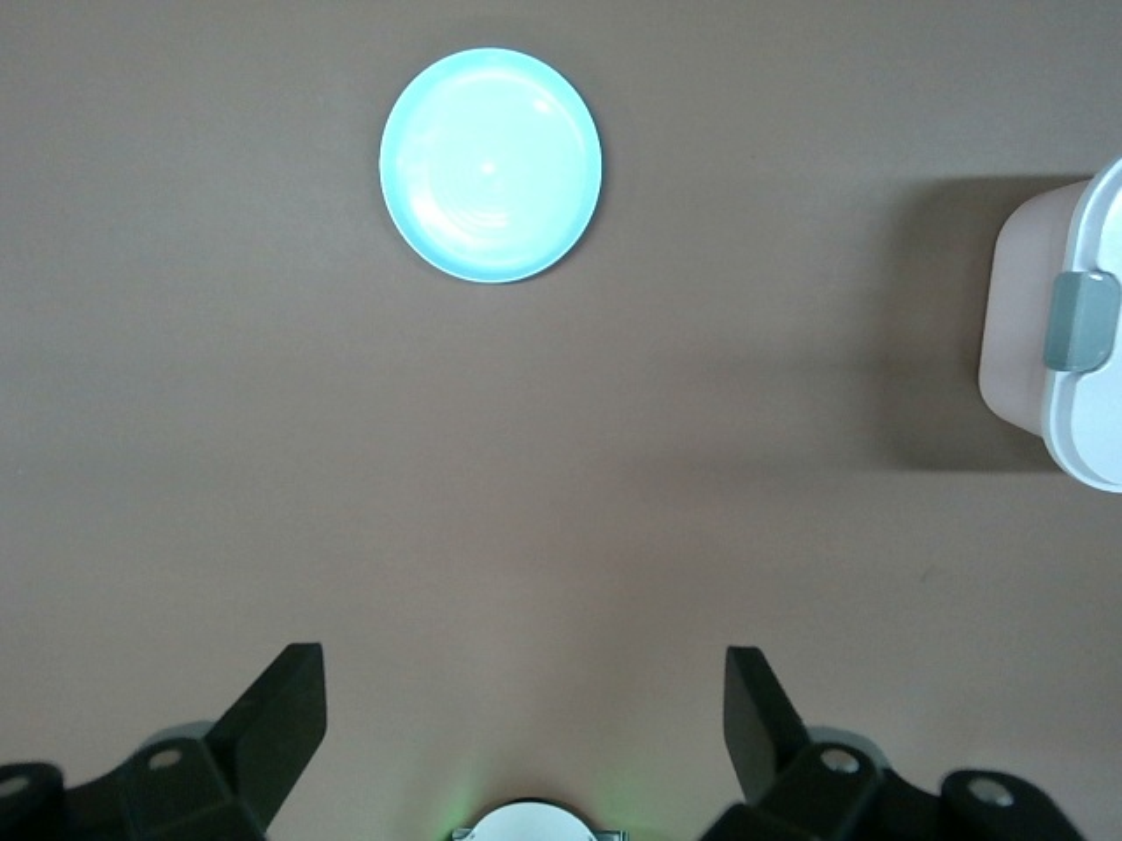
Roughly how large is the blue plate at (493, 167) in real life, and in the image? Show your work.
Physical size: about 18.4 cm
Opposite edges: (490, 49), (490, 282)
Size in the image = 282 - 49 = 233 px
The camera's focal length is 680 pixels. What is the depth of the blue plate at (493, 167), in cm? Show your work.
Distance = focal length * physical size / size in the image = 680 * 18.4 / 233 = 53.7 cm
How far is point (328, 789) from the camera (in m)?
0.72
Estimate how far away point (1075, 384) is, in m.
0.45
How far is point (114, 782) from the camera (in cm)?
10.1
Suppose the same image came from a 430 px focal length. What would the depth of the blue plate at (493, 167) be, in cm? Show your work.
Distance = focal length * physical size / size in the image = 430 * 18.4 / 233 = 34.0 cm
